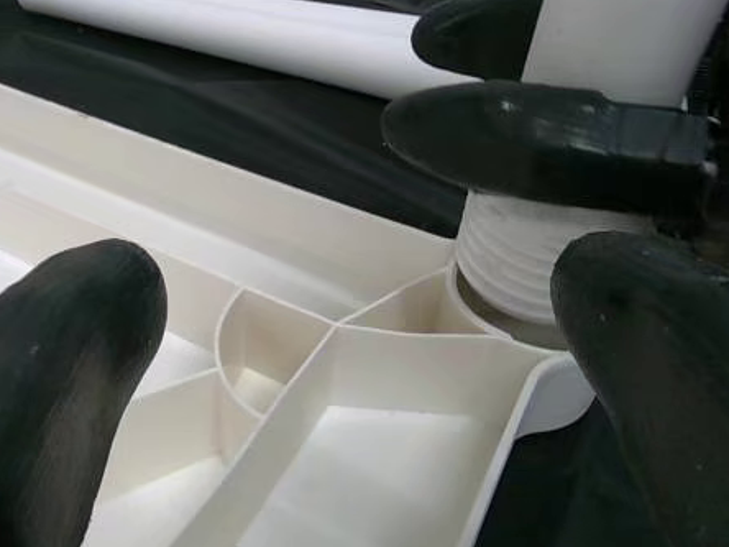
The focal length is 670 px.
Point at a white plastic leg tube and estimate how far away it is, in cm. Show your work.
Pixel: (288, 36)
Opposite edges: (239, 61), (247, 10)
Apparent size = sqrt((247 - 239)^2 + (61 - 10)^2) = 52 px
True size ≈ 3.5 cm
Distance = focal length * true size / apparent size = 670 * 3.5 / 52 = 45.1 cm
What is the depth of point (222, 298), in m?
0.234
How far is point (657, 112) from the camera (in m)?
0.138
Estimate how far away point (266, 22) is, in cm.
45.9
